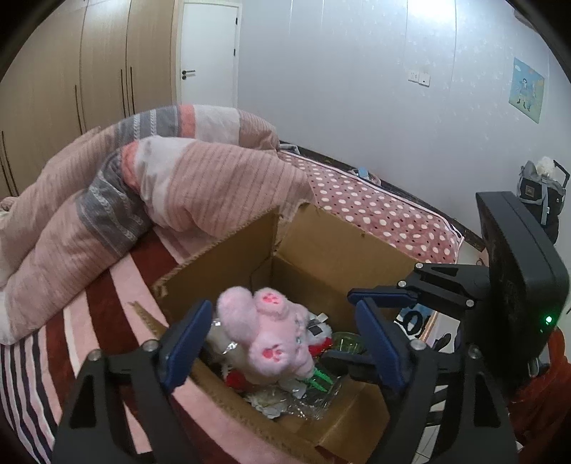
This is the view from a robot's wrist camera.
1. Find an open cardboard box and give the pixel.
332,257
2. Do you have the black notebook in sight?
Nope
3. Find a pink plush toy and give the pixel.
266,334
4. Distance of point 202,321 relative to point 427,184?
1.911 meters
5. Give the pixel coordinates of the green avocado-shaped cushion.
I can't tell, because I don't see any green avocado-shaped cushion.
